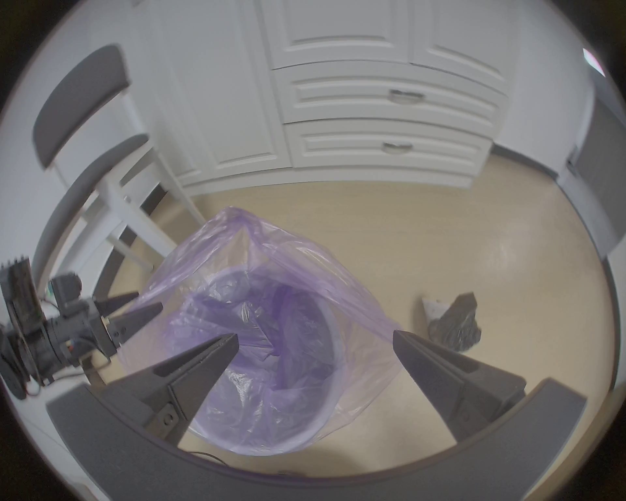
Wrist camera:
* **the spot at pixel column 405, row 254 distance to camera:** 46.0 cm
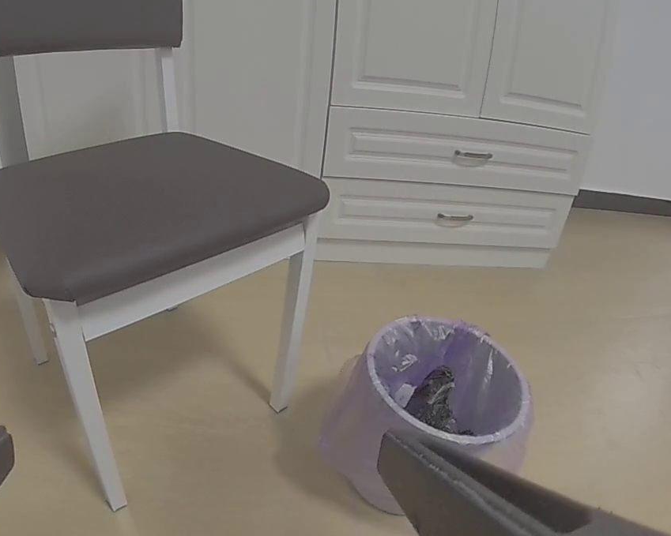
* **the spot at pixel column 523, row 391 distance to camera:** 55.8 cm
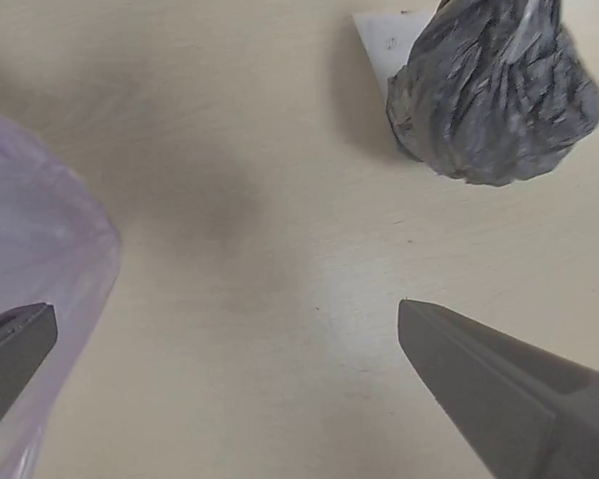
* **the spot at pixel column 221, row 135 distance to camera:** 25.0 cm
